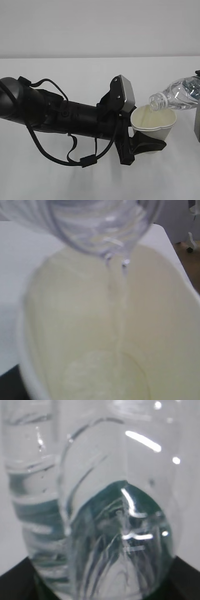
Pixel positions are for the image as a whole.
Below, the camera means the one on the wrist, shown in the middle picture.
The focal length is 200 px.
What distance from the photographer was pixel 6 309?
276 mm

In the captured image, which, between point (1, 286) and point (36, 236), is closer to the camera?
point (1, 286)

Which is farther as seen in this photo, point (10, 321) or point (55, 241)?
point (55, 241)

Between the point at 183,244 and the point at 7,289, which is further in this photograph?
the point at 183,244

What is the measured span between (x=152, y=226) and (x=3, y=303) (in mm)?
378

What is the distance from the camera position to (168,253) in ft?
1.28

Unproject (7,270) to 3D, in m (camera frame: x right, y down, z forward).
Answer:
(-0.156, -0.050, 0.347)

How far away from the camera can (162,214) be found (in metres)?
1.56

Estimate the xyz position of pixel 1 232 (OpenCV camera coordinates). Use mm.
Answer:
(-218, -150, 457)

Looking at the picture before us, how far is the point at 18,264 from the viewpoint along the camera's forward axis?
1.182 ft

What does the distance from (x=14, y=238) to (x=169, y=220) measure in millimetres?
1466

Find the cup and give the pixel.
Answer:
[60, 324]

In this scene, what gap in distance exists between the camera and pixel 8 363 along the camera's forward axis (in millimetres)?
217

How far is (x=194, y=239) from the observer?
1774 mm

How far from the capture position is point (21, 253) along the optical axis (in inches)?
15.36

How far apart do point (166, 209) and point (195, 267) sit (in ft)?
1.62

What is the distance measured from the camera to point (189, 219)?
1643 mm

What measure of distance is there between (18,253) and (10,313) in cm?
16.4
